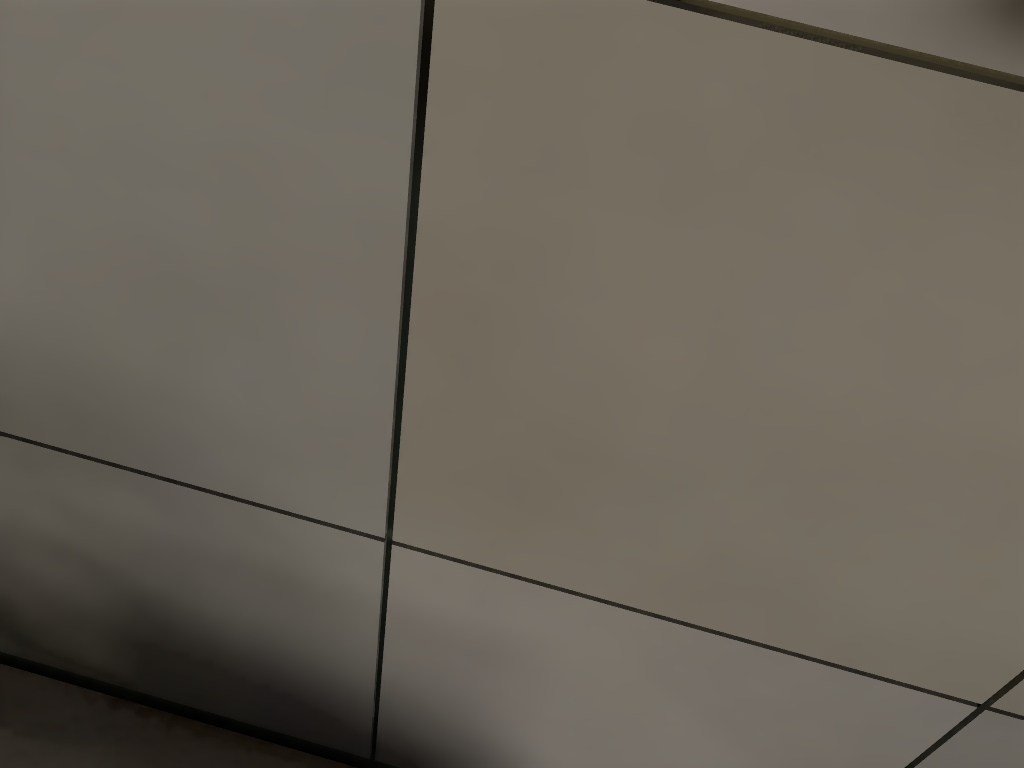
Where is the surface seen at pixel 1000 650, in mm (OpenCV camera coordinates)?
(109, 59, 213)

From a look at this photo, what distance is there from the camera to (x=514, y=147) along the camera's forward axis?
0.148 m

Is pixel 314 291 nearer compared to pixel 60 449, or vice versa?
pixel 314 291

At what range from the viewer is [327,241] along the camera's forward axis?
17.1 cm

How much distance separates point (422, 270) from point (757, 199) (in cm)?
6.0

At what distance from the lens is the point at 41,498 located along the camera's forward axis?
0.265 meters

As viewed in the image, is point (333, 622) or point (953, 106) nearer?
point (953, 106)

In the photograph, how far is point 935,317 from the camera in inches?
6.03

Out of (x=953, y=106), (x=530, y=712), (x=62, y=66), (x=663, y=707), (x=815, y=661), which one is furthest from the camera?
(x=530, y=712)

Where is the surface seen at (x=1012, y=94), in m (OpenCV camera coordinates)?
(0.065, -0.038, 0.125)

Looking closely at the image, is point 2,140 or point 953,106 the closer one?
point 953,106

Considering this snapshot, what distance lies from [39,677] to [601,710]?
0.731 feet

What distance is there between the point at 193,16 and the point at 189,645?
22.7cm

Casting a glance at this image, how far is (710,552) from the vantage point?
0.212 metres

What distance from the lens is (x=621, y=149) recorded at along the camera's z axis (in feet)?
0.473

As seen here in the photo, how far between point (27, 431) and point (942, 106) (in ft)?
0.714

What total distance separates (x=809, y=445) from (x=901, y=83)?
74 mm

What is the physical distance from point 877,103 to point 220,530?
7.63 inches

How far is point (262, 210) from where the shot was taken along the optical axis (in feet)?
0.557

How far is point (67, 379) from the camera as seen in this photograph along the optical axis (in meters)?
0.221

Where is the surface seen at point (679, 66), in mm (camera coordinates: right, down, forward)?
(23, -44, 133)

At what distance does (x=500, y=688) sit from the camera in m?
0.284

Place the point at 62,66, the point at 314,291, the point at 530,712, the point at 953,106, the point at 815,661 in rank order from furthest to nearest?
the point at 530,712
the point at 815,661
the point at 314,291
the point at 62,66
the point at 953,106
